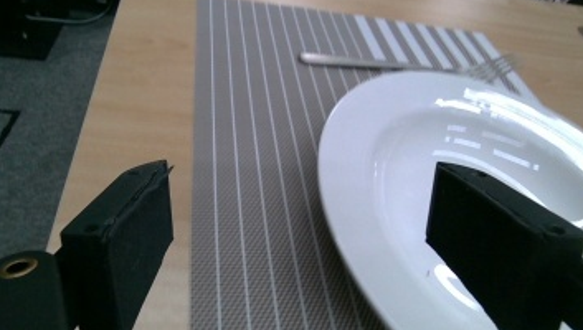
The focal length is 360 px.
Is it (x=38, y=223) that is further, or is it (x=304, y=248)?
(x=38, y=223)

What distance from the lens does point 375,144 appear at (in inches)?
7.98

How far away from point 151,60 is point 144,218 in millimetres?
206

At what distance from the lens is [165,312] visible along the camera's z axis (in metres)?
0.15

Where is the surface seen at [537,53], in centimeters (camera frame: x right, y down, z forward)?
(26.4, -12.0, 40.0)

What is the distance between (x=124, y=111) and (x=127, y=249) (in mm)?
169

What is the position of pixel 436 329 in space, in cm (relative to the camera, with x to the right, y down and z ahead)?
(5.7, 6.4, 14.4)

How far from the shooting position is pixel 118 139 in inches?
7.86

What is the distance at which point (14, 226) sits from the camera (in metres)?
0.76

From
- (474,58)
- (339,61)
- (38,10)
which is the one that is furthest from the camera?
(38,10)

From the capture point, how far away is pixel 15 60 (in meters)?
1.06

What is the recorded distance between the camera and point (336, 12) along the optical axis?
1.168 ft

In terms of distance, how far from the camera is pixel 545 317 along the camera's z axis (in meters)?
0.07

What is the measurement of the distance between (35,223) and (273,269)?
0.83 metres

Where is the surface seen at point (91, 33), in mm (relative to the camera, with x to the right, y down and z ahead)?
(-705, -464, 1214)

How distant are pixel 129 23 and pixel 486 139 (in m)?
0.27

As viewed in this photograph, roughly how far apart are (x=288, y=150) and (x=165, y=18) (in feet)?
0.52

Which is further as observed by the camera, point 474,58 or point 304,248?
point 474,58

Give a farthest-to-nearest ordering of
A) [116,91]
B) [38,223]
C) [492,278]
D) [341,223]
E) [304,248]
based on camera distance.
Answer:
[38,223]
[116,91]
[304,248]
[341,223]
[492,278]

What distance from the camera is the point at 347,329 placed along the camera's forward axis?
16.6 cm

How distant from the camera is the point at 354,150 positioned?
0.626 ft

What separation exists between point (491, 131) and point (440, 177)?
0.19m

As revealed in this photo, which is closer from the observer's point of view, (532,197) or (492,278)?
(492,278)
